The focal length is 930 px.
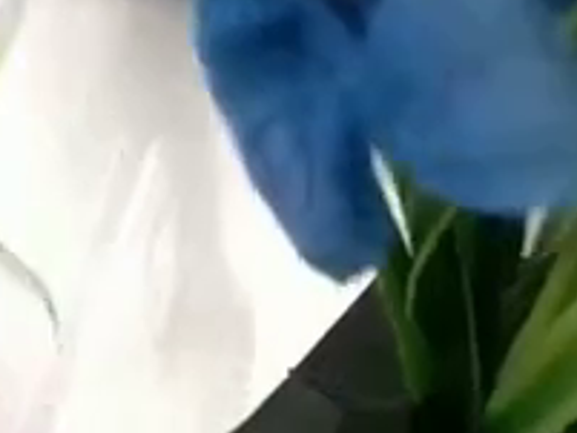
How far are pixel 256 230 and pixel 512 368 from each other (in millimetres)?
533

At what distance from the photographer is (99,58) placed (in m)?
0.69

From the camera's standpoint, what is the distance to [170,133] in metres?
0.65

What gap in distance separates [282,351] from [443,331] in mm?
473

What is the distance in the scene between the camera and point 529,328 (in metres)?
0.08

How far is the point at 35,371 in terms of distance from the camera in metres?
0.53

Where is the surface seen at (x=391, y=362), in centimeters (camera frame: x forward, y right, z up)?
(7.8, 0.9, -1.2)

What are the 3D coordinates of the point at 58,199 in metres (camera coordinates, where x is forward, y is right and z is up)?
(0.603, -0.144, 0.012)

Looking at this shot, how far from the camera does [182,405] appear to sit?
1.720 ft

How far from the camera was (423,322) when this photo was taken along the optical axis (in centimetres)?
8.8

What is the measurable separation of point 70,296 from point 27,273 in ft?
0.10

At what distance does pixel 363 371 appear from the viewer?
77mm

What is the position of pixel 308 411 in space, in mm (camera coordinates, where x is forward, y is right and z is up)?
(70, 2, -14)

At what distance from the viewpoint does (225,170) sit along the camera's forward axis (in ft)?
2.10

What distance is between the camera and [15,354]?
0.53 m

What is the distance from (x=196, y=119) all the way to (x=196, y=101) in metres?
0.02
